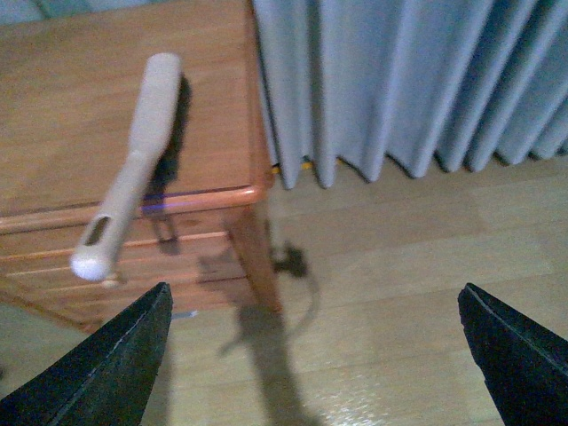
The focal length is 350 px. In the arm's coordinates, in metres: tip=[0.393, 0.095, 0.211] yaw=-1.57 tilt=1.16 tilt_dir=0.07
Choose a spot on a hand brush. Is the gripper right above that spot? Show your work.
Hand brush: at (133, 169)
Spot straight below the gripper: below the image
Error right in the image ≈ -0.146 m
Error up in the image ≈ 0.157 m
Image right, in the arm's axes = (cos(yaw), sin(yaw)) = (cos(-1.57), sin(-1.57)) = (0.001, -1.000)
Image up, in the arm's axes = (-sin(yaw), cos(yaw)) = (1.000, 0.001)
Move = error right × image right + error up × image up = -0.146 × (0.001, -1.000) + 0.157 × (1.000, 0.001) = (0.157, 0.146) m
Goal = tip + move = (0.393, 0.095) + (0.157, 0.146) = (0.550, 0.241) m
Distance to move = √(0.157² + 0.146²) = 0.214 m
Lined up (within 0.02 m)? 0.214 ≥ 0.02, so no
